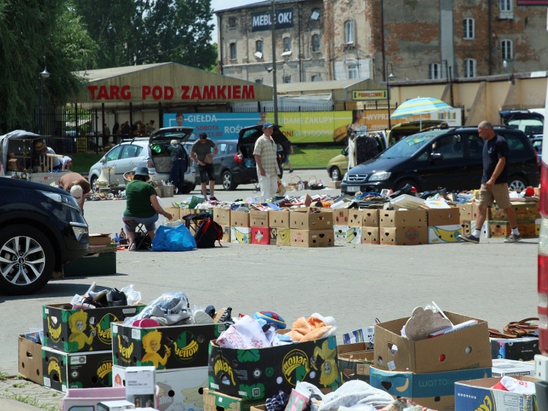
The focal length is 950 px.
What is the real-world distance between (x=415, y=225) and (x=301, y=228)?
194 centimetres

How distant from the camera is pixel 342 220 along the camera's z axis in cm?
1697

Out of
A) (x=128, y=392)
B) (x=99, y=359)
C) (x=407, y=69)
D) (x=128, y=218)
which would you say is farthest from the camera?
(x=407, y=69)

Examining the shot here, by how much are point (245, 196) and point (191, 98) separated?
2357cm

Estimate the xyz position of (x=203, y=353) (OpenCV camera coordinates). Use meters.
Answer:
(-0.43, 0.91, 5.84)

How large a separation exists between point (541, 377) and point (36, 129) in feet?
140

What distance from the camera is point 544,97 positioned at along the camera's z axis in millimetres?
47885

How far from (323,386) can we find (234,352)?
1.97 ft

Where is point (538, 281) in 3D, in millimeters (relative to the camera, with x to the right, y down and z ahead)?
(1114, 321, 3999)

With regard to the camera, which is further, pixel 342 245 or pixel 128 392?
pixel 342 245

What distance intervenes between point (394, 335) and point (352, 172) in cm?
1600

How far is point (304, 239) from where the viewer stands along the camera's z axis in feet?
52.7

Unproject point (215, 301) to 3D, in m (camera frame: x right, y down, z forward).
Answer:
(-0.63, 1.03, 10.17)

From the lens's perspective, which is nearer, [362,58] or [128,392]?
[128,392]

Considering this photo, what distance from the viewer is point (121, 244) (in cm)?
1615

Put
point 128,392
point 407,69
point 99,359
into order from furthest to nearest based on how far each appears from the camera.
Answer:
point 407,69 → point 99,359 → point 128,392

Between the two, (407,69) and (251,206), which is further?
(407,69)

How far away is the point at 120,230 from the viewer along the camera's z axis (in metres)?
17.7

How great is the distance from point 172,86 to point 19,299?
131ft

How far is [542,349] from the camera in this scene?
395cm

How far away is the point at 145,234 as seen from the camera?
51.7ft

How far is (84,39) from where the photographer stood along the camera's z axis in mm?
50019

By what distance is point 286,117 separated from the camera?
55.8 m
